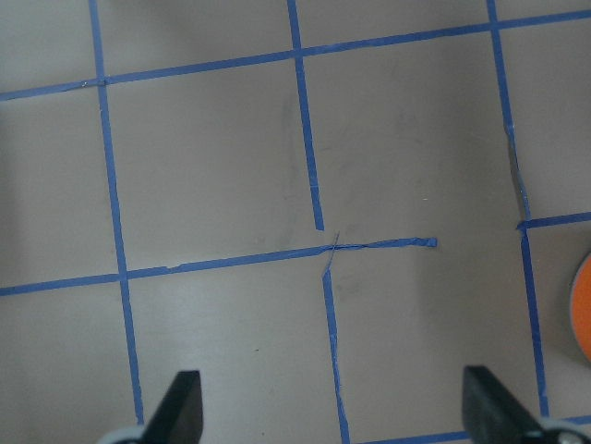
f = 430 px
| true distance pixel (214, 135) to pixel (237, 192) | 7.5 centimeters. |
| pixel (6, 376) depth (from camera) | 52.3 centimeters. |
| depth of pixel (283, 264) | 51.2 centimeters. |
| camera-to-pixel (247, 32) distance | 51.8 centimeters. |
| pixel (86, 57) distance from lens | 52.4 centimeters. |
